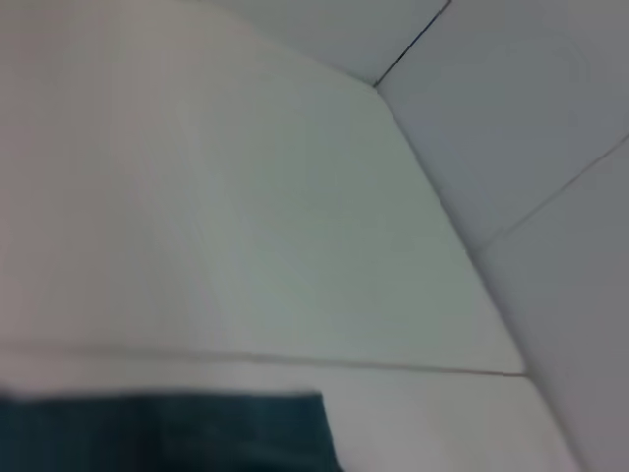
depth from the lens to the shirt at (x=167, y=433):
38.6 cm
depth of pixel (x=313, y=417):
48.3 cm
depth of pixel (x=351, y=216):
73.5 cm
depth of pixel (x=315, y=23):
93.4 cm
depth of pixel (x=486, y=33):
90.9 cm
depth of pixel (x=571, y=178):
79.2 cm
